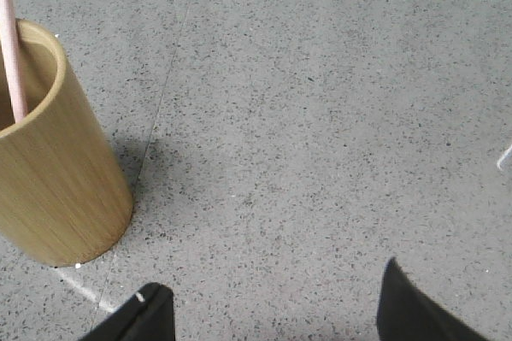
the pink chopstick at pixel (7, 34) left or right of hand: left
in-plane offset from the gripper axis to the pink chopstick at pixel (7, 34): left: 5.0 in, up: 2.8 in
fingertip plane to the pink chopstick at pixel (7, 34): 4.5 in
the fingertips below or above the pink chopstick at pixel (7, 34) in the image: below
